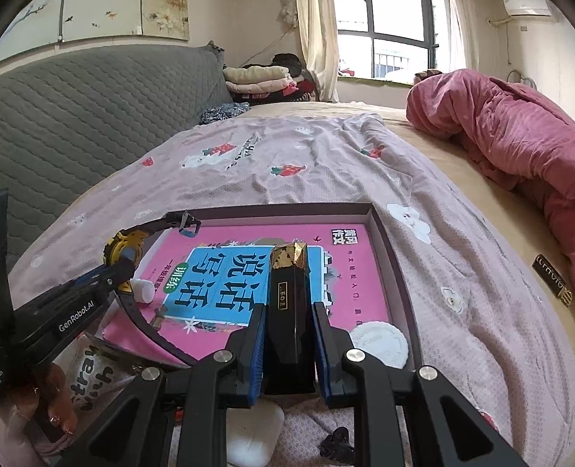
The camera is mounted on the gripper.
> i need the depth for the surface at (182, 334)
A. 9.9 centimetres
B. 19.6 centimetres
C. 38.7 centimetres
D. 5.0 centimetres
B
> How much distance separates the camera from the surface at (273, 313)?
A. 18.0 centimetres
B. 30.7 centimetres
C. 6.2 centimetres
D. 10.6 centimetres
D
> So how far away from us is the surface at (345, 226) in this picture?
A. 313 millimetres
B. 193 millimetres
A
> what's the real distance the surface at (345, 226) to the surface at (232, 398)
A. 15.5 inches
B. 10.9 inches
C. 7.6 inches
B
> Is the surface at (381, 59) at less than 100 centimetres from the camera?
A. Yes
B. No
B
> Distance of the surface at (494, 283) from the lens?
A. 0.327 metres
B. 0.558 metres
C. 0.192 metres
C
